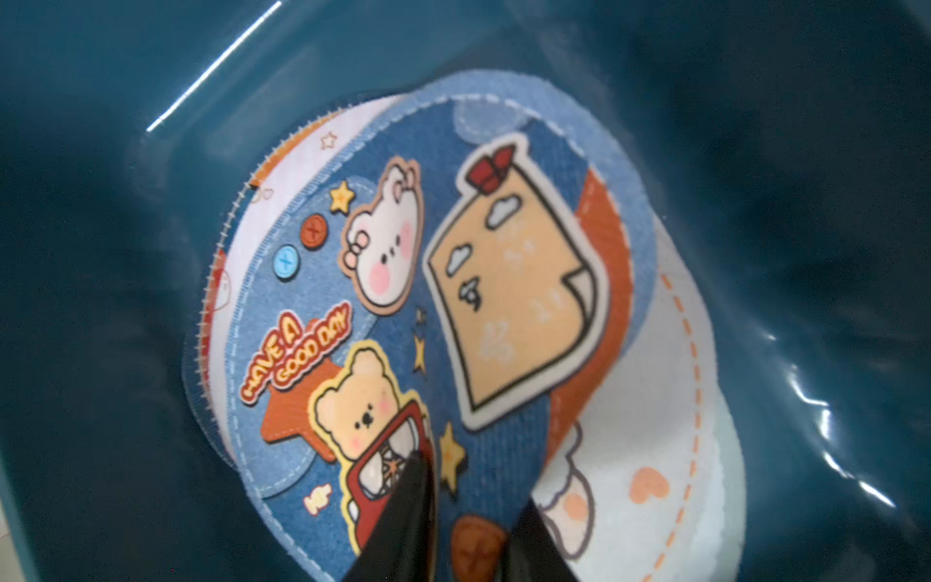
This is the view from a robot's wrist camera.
Operator: how should u move the fingers to reach the blue coaster at (403, 312) (side, height, depth)
Answer in inches. Use a full sentence.
Robot: From the current fingertip position, the blue coaster at (403, 312) is reached by moving 0.8 in to the left, 1.2 in up and 1.3 in forward.
Operator: how should u move the fingers to reach the storage box at (101, 252) (side, height, depth)
Answer in inches. Use a full sentence.
Robot: From the current fingertip position, the storage box at (101, 252) is reached by moving 6.4 in to the left, 1.4 in up and 2.9 in forward.
